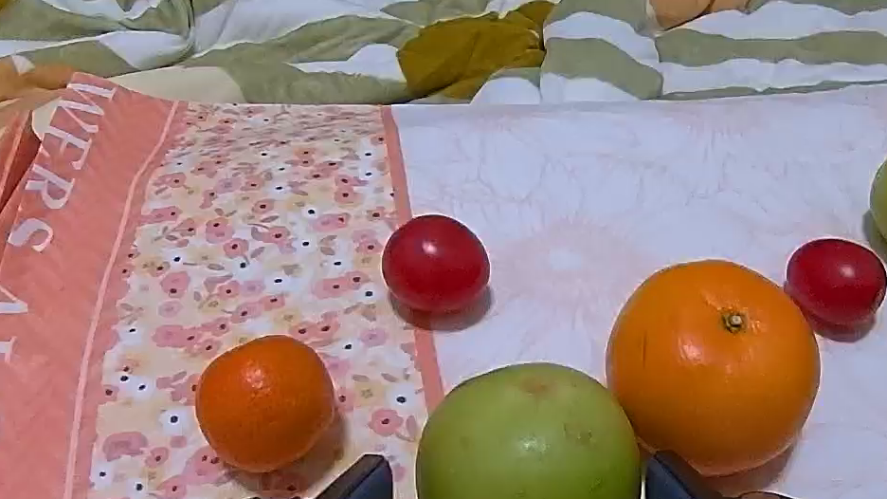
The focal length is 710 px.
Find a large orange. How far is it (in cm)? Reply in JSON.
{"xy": [713, 364], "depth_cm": 16.4}
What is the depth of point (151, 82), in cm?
59.1
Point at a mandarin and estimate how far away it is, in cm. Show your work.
Pixel: (267, 402)
Opposite edges: (239, 345), (293, 466)
Span in pixels = √((293 − 239)² + (466 − 345)²) = 133 px
Real span ≈ 3.4 cm
Depth = focal length × real span ÷ span in pixels = 710 × 3.4 ÷ 133 = 18.2 cm
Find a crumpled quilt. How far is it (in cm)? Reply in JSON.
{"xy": [332, 9], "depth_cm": 72.8}
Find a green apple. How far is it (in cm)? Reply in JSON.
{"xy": [528, 478], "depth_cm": 13.3}
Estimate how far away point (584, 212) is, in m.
0.26
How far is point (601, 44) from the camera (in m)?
0.64
